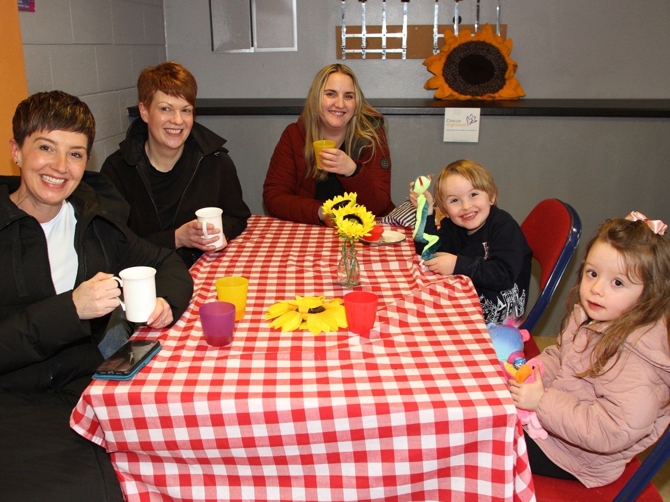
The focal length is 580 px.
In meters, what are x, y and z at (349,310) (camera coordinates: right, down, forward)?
(0.04, 0.15, 1.42)

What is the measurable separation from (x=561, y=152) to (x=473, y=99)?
0.59m

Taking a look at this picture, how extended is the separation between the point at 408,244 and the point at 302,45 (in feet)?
6.81

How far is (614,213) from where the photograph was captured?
10.9 ft

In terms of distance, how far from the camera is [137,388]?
46.6 inches

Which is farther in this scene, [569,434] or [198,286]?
[198,286]

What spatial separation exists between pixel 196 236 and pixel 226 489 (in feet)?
3.13

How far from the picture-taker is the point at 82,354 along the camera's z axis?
1.58m

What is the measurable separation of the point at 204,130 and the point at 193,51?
161 centimetres

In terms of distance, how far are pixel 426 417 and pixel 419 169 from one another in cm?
237

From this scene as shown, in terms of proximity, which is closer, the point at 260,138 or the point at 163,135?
the point at 163,135

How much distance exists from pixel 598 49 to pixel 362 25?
142 cm

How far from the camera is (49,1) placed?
238 cm

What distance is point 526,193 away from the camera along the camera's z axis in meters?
3.30

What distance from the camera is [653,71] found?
138 inches

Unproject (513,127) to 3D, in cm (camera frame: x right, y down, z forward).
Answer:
(97, -67, 320)

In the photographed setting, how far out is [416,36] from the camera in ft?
11.7

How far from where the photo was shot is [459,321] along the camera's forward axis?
1498mm

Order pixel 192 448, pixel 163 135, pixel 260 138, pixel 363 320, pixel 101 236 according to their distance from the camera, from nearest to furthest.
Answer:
pixel 192 448 < pixel 363 320 < pixel 101 236 < pixel 163 135 < pixel 260 138

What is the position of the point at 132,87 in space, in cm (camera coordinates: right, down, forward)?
(-115, -93, 326)

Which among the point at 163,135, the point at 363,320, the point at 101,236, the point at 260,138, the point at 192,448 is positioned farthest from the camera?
the point at 260,138

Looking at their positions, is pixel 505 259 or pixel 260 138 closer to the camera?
pixel 505 259

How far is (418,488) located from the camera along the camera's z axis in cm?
121
